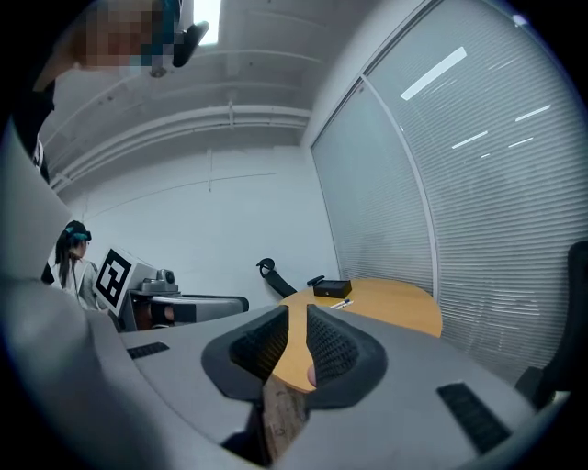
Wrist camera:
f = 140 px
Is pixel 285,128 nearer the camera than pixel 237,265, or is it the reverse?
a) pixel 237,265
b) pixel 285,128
a
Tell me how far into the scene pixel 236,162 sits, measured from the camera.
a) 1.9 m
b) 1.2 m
a
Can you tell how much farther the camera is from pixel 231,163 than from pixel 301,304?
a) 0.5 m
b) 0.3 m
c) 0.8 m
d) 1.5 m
c
